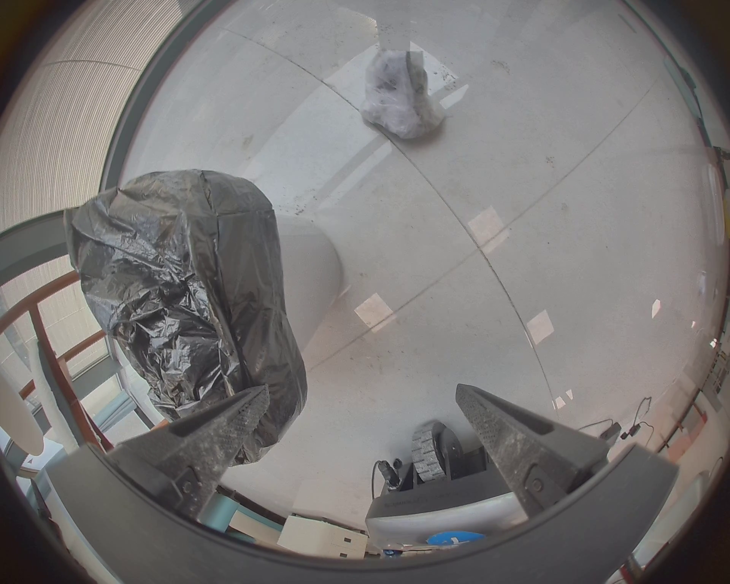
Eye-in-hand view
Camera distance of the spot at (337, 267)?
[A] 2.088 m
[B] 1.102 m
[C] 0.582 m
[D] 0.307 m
D
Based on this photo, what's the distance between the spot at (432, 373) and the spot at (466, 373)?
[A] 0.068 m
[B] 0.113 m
A
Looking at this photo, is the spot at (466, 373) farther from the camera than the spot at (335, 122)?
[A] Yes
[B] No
A
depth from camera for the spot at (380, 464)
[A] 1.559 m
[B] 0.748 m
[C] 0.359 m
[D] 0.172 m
C
